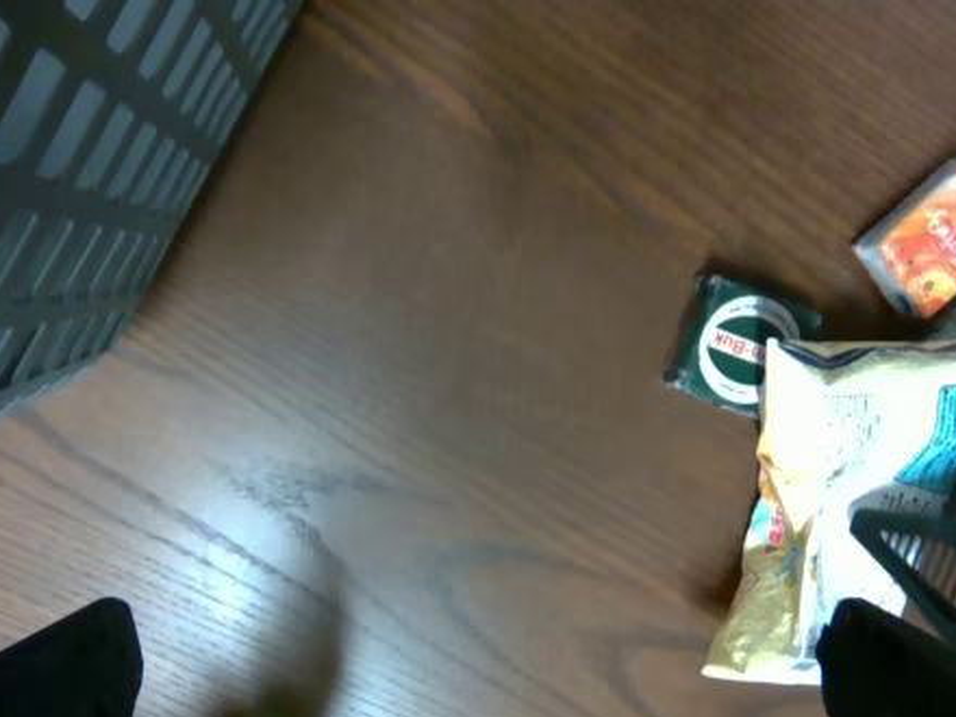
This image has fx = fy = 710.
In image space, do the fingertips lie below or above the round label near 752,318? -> Below
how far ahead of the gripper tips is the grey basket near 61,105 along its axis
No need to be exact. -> 12 centimetres
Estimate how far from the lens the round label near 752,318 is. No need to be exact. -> 36 centimetres
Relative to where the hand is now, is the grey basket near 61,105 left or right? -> Left
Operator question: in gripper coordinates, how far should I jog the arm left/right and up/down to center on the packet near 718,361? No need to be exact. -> 13 centimetres to the right, 7 centimetres down
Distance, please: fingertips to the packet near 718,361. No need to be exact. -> 30 centimetres
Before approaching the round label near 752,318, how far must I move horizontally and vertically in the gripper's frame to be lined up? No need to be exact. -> 14 centimetres to the right, 5 centimetres down
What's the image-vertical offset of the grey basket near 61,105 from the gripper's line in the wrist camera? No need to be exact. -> 6 centimetres up
